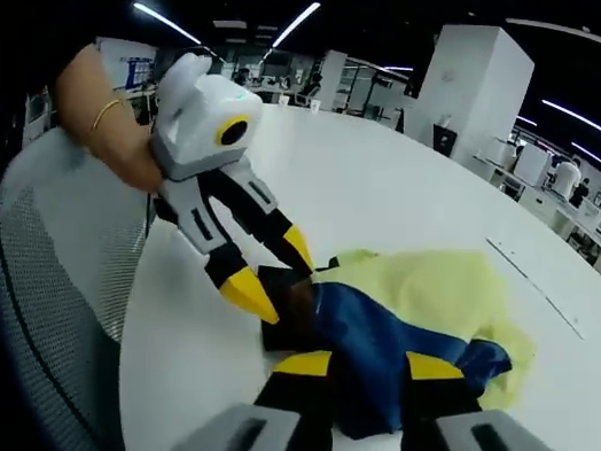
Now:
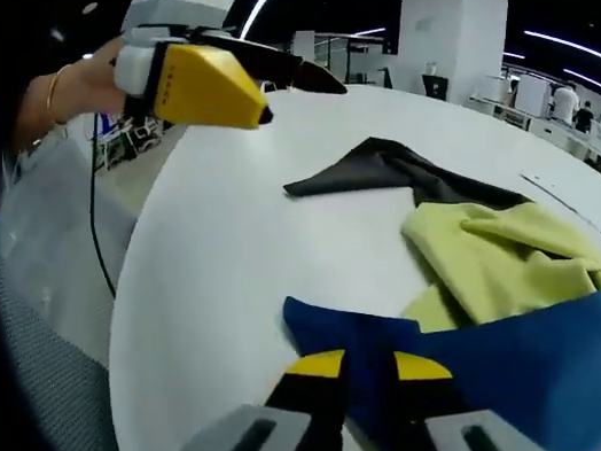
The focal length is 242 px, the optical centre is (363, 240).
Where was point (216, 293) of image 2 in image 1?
hidden
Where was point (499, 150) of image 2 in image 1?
[476, 214]
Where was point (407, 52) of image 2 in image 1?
[427, 99]
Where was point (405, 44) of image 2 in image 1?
[427, 90]
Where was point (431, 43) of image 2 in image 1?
[451, 95]
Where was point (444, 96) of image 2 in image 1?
[449, 150]
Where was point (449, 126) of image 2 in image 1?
[439, 184]
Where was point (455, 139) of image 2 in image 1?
[441, 197]
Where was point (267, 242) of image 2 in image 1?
hidden
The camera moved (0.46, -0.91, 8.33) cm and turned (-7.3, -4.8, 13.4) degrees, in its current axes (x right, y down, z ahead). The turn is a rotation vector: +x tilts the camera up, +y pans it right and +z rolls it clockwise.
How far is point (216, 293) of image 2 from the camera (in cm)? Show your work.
Match in image 1: hidden, so can't triangulate
Estimated depth: about 14.9 cm
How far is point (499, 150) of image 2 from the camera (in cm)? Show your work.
Match in image 1: (476, 214)
Lens distortion: too large to triangulate
Estimated depth: about 44.6 cm
